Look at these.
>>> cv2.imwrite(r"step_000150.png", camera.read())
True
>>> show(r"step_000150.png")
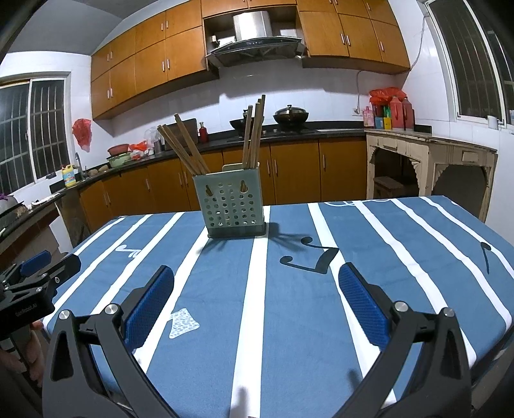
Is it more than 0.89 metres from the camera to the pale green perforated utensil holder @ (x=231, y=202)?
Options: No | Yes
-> No
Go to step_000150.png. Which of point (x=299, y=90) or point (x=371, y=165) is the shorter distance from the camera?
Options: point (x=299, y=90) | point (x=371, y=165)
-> point (x=371, y=165)
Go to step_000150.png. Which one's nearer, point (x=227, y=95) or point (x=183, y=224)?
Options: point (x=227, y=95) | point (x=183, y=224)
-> point (x=183, y=224)
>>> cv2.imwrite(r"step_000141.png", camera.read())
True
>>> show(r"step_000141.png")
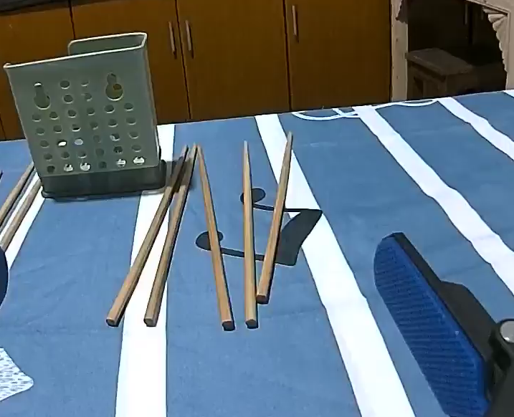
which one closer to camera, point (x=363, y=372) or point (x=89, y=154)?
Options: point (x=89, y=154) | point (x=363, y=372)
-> point (x=363, y=372)
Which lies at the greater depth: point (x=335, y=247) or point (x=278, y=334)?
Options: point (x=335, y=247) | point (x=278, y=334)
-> point (x=335, y=247)
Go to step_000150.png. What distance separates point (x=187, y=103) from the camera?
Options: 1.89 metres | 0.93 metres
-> 1.89 metres
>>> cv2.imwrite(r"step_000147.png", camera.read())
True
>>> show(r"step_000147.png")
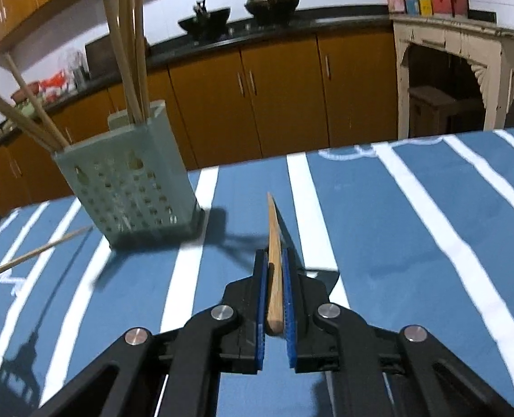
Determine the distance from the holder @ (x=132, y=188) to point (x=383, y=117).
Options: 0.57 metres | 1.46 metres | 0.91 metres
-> 1.46 metres
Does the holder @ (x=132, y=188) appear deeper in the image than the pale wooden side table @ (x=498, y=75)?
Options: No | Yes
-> No
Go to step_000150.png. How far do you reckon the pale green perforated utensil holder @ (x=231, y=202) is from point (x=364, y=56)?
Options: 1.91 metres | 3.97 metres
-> 1.91 metres
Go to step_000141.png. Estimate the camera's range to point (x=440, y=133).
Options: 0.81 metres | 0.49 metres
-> 0.49 metres
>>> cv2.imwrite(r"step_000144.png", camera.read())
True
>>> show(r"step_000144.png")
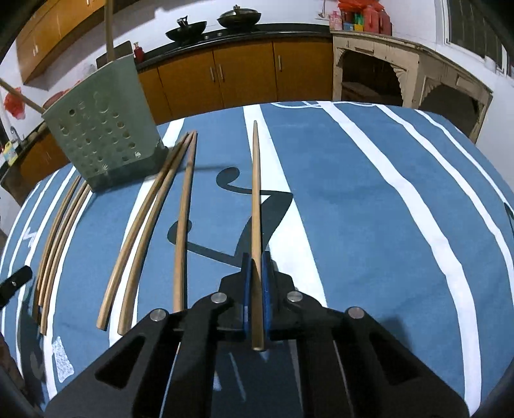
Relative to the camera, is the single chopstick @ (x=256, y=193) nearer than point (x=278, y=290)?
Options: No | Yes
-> No
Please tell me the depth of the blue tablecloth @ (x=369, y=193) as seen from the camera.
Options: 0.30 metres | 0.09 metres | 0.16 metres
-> 0.16 metres
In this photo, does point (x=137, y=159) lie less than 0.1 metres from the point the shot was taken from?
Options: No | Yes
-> No
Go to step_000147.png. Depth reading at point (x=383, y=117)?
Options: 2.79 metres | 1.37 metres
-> 1.37 metres
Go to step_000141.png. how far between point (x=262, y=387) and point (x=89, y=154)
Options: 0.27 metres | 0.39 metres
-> 0.27 metres
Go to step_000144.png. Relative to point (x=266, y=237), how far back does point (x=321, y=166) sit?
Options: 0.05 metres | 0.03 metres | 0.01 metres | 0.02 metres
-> 0.05 metres
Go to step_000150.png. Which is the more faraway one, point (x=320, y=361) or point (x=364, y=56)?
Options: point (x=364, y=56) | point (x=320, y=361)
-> point (x=364, y=56)
